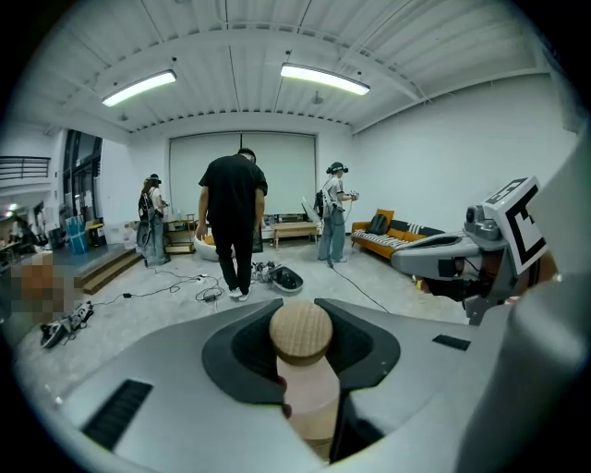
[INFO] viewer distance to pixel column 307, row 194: 347.3 centimeters
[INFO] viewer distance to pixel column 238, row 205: 103.2 centimeters
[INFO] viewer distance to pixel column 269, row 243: 326.4 centimeters
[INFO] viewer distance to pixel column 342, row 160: 329.3 centimeters
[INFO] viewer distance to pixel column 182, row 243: 260.5 centimeters
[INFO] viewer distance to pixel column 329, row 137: 305.9 centimeters
